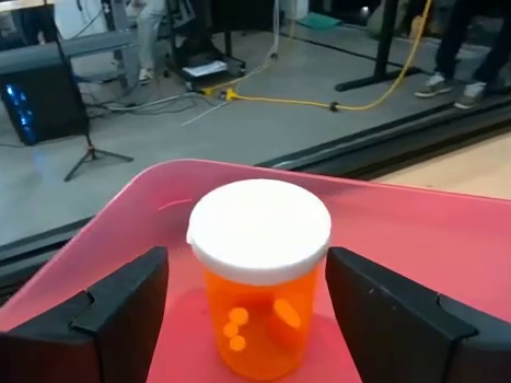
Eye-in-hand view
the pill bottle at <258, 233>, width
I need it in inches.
It measures about 1.4 inches.
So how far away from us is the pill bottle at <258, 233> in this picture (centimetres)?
The depth is 10.4 centimetres.
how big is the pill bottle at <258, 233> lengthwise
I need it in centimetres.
It's 7.2 centimetres long.
